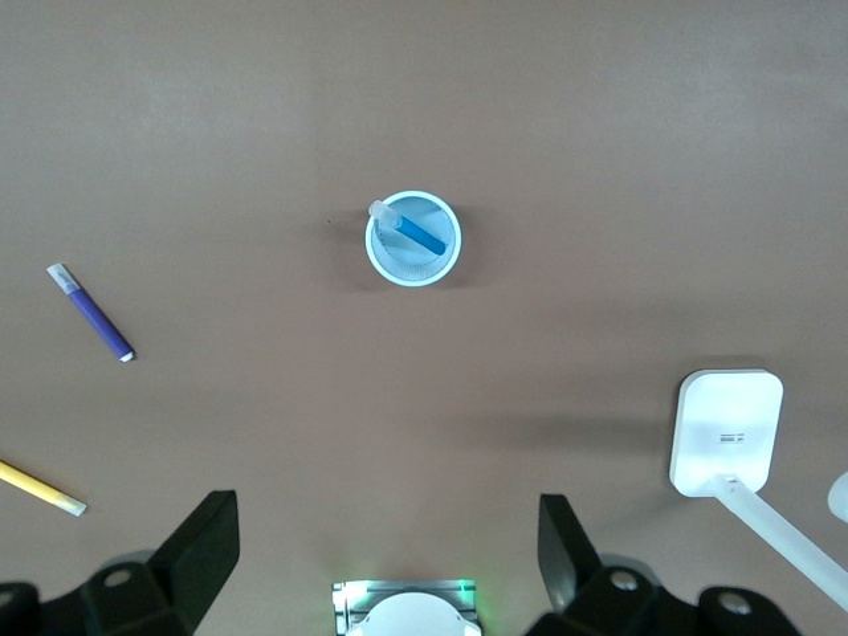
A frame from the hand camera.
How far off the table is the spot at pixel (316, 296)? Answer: roughly 0 mm
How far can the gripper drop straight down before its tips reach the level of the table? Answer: roughly 441 mm
